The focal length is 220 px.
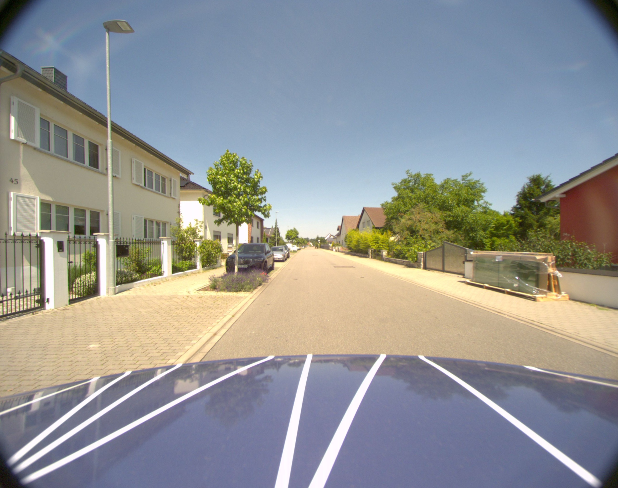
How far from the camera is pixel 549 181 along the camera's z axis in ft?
95.3

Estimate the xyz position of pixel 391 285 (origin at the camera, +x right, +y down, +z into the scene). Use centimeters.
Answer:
(332, 159, 889)

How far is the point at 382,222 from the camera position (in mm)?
35344

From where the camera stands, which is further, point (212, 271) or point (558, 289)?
point (212, 271)

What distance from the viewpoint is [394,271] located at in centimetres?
1259

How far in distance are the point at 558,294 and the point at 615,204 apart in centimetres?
588

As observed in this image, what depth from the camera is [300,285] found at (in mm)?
9216

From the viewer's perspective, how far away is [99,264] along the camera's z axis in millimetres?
7885

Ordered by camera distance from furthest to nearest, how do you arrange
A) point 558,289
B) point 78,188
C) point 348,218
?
point 348,218 → point 78,188 → point 558,289

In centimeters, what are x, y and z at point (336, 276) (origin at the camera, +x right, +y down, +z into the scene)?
(135, 155, 1112)

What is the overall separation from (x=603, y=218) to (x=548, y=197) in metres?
1.87

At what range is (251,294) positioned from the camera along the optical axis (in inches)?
291

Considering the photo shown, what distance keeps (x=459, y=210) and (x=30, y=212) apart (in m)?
27.2

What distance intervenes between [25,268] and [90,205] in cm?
321

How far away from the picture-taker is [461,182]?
25.2 meters

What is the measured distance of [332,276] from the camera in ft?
36.9

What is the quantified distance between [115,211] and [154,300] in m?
6.51

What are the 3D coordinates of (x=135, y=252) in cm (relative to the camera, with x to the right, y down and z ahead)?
(-747, 27, 928)

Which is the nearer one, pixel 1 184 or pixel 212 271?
pixel 1 184

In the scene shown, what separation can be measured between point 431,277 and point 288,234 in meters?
37.1

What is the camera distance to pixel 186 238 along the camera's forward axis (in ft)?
42.1

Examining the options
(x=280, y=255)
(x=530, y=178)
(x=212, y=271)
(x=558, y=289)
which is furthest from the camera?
(x=530, y=178)

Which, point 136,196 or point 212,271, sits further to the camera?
point 212,271
